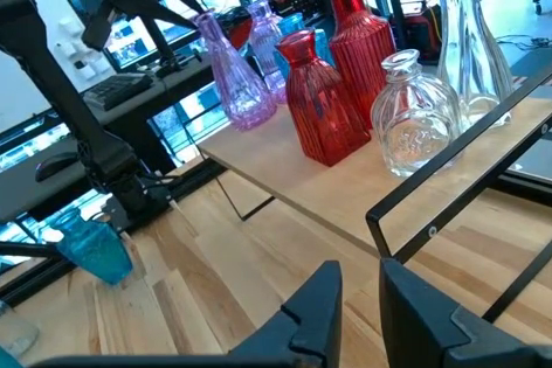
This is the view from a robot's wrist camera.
Judging from the image, the red vase near (x=332, y=132) is about 114 mm long.
The estimated depth of the red vase near (x=332, y=132) from the camera is 339 mm.
The red vase near (x=332, y=132) has a width of 53 mm.
